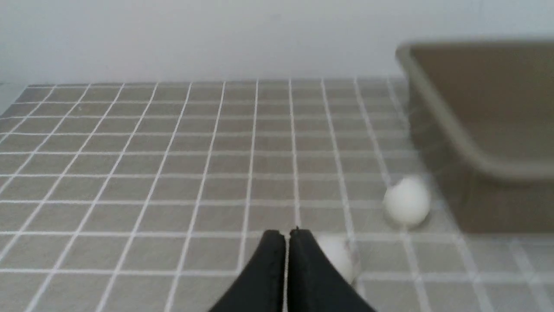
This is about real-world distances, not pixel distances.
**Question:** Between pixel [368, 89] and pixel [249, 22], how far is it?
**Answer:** roughly 0.196 m

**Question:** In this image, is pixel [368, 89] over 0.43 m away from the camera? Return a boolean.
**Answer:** true

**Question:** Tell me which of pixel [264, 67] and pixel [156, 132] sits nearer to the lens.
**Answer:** pixel [156, 132]

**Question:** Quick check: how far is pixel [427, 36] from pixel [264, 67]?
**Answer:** roughly 0.239 m

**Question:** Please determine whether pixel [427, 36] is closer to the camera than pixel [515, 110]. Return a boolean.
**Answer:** false

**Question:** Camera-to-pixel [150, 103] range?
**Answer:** roughly 0.529 m

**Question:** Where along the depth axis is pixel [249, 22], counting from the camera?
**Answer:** roughly 0.549 m

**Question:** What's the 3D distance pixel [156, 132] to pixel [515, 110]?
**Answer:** roughly 0.438 m

